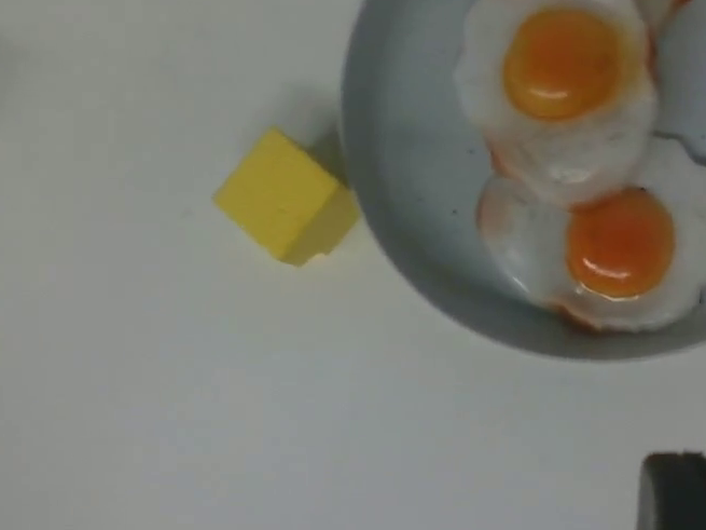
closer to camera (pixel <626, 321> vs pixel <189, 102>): pixel <626, 321>
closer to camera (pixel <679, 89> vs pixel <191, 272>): pixel <679, 89>
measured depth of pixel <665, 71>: 34.5 cm
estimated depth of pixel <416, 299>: 36.6 cm
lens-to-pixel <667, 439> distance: 32.9 cm
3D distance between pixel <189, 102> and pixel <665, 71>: 19.1 cm
